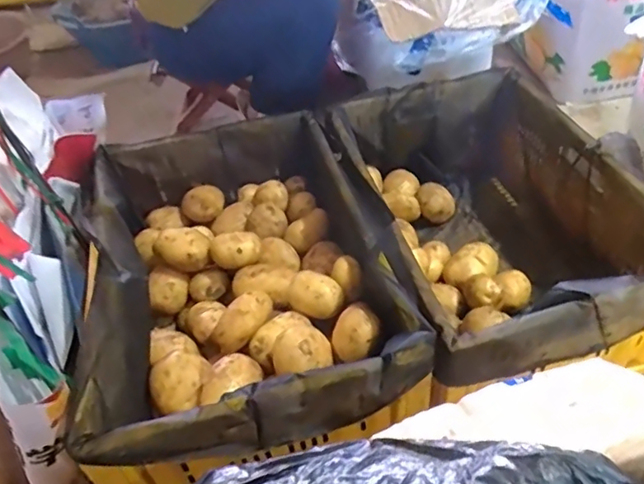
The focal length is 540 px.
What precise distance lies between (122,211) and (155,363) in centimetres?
26.5

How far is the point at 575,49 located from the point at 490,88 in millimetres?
342

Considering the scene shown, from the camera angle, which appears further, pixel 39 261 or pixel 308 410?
pixel 39 261

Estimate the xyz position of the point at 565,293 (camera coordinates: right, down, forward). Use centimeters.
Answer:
(29.6, 6.3, 64.2)

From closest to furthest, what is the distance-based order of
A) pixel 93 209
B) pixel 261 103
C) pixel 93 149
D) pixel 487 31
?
pixel 93 209 < pixel 93 149 < pixel 487 31 < pixel 261 103

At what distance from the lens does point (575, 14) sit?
3.877ft

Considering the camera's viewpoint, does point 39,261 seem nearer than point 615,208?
Yes

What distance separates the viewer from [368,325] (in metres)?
0.68

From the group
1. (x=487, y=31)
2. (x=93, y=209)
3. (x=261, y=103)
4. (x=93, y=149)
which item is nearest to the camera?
(x=93, y=209)

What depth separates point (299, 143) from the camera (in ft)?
3.27

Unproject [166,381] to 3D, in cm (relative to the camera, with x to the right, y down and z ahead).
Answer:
(-19.1, 17.4, 68.9)

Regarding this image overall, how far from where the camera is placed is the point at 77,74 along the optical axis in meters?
1.44

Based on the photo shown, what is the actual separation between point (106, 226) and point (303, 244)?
29.9cm

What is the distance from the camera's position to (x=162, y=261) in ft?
2.82

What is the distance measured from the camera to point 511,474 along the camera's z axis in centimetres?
37.7

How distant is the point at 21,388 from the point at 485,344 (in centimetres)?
53.2

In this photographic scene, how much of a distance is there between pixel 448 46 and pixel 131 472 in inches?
38.16

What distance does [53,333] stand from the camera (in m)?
0.73

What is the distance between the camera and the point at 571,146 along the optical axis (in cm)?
90.1

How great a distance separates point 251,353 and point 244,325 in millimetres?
39

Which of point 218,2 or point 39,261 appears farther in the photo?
point 218,2

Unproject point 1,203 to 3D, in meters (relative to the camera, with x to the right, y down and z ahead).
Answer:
(-0.415, -0.050, 0.737)

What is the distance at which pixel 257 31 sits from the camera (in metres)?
1.12
